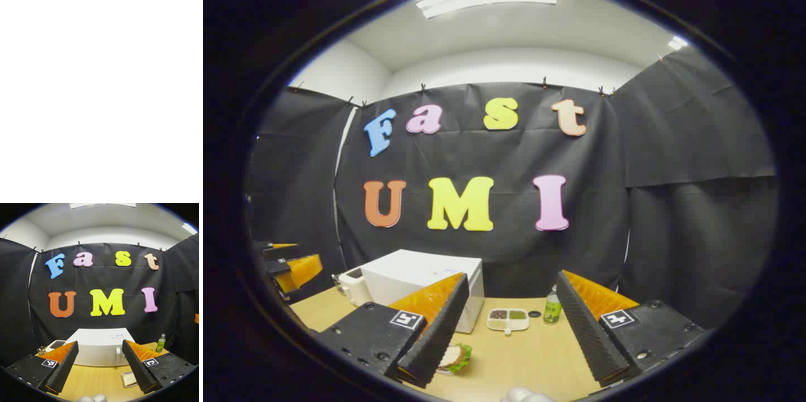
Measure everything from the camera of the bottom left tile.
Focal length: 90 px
I need the depth offset of the green bottle @ (160, 343) relative to the white microwave @ (97, 346), please. Give it in inches.
Answer: 2.5 inches farther.
Compute the depth of point (34, 346) in camera coordinates. Give it in inches.
Answer: 27.6 inches, roughly.
Order point (96, 352) and point (132, 300) by distance to the camera: which is closest?
Answer: Point (96, 352), it seems.
